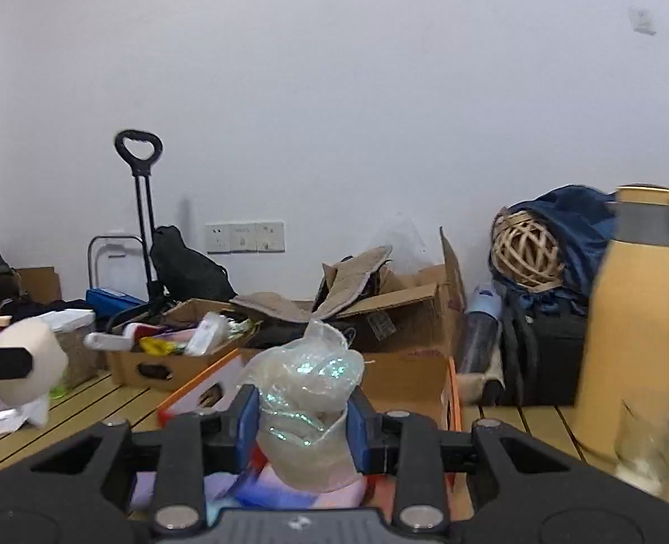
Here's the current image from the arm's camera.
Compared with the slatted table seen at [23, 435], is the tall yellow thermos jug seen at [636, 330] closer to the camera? yes
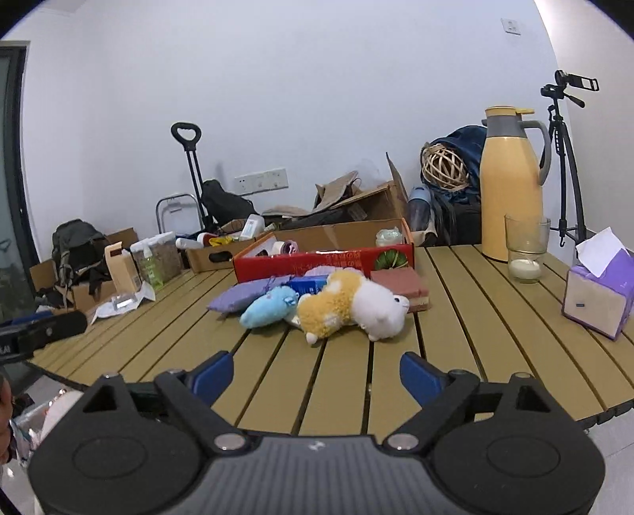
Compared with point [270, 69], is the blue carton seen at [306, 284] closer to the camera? yes
